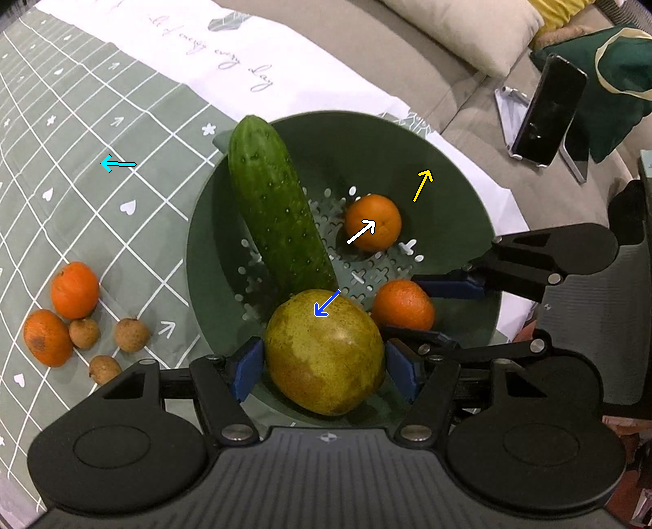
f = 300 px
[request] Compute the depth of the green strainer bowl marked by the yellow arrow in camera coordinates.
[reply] Approximately 0.206 meters.
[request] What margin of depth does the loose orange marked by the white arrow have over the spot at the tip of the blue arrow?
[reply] Approximately 0.082 meters.
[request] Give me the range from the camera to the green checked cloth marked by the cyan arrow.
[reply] Approximately 0.210 meters.
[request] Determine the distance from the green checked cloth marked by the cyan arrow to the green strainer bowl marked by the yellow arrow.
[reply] Approximately 0.283 meters.
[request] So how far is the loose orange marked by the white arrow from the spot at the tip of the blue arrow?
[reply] Approximately 0.106 meters.
